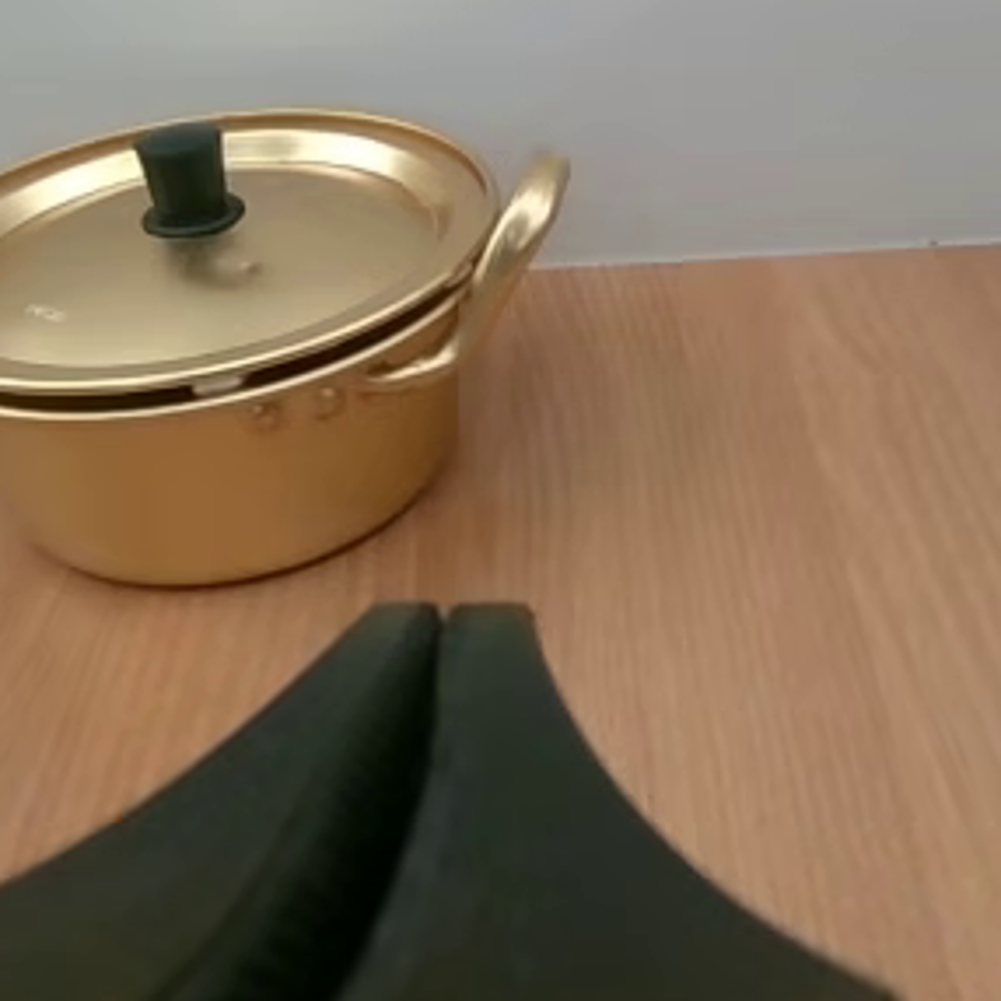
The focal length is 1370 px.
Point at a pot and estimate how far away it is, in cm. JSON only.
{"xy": [194, 428], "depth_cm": 31.8}
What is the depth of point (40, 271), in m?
0.357
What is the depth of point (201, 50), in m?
0.465
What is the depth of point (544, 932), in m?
0.062
